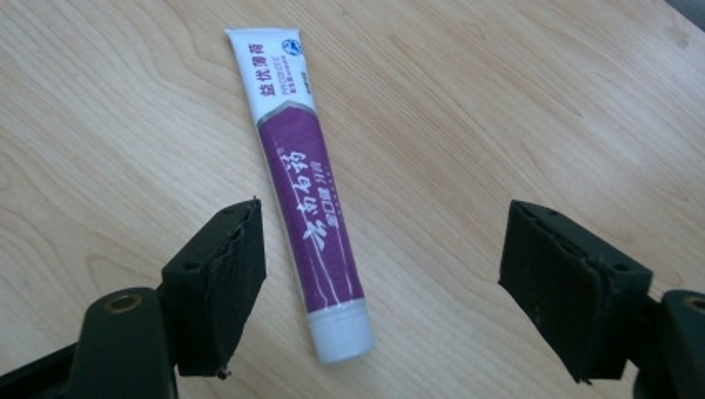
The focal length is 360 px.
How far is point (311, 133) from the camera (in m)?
0.19
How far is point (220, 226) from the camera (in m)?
0.08
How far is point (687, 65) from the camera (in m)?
0.31
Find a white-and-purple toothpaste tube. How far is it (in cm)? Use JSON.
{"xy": [268, 47], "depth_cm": 21.2}
